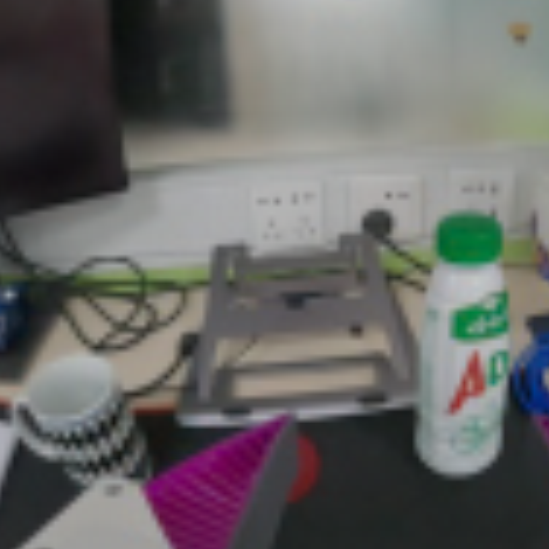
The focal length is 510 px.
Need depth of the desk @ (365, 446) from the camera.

39.5 cm

